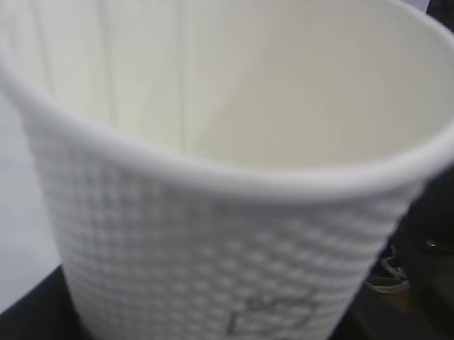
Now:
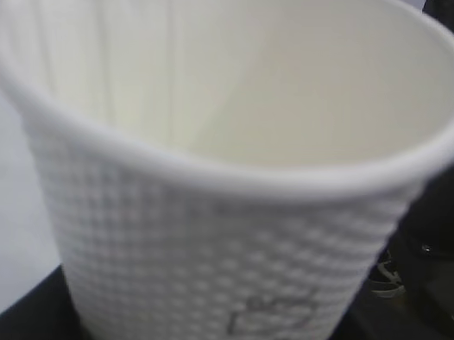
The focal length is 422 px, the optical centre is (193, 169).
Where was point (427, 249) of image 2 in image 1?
[432, 244]
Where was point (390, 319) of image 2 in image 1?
on the gripper
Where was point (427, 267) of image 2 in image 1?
[432, 262]
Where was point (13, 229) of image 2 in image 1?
[14, 223]
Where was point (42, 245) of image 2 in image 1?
[44, 240]
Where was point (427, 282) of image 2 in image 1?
[432, 277]
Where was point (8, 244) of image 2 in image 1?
[9, 239]
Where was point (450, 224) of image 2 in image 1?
out of view
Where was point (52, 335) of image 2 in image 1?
on the gripper
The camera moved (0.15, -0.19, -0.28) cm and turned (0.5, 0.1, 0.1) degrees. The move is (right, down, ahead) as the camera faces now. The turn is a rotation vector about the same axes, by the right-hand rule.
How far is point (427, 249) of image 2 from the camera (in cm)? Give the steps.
Same point in image 1: (432, 244)
Lens distortion: small
Corrected for the turn = (432, 244) rotated by (-0.5, -0.1, -0.1) degrees = (432, 247)
Shift in x = 432 − 427 = 5 px, too small to triangulate
Depth by eye ≈ 30.0 cm
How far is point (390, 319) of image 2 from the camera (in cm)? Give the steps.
Same point in image 1: it moves with the camera, so can't triangulate
Depth by eye ≈ 8.1 cm
